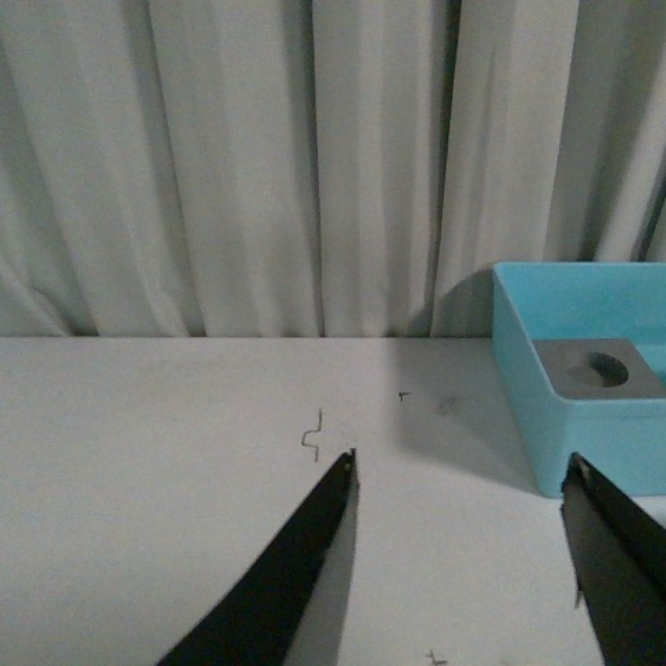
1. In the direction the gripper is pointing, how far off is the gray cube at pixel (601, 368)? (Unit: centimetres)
around 30.9 centimeters
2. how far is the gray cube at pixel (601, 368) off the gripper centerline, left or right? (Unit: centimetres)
right: 16.0 centimeters
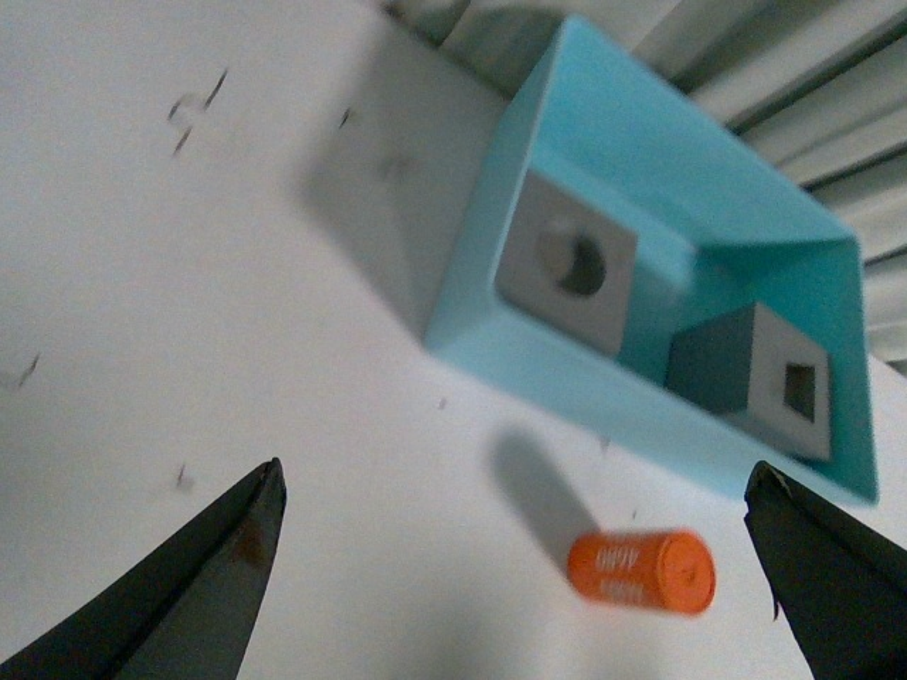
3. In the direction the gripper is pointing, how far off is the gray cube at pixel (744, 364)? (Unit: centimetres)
around 24.9 centimeters
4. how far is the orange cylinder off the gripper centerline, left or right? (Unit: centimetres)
right: 10.3 centimeters
